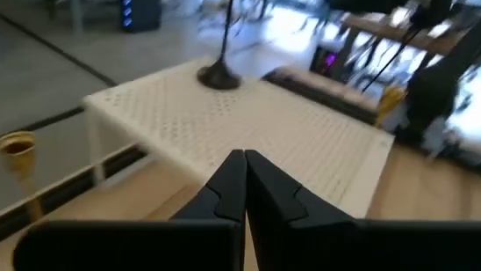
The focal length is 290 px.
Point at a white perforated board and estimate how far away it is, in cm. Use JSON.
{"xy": [191, 121], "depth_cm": 34.6}
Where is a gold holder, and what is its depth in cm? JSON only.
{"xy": [13, 146], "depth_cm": 26.3}
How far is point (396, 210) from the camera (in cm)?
48.6
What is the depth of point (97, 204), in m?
0.410
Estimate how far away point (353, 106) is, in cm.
77.1
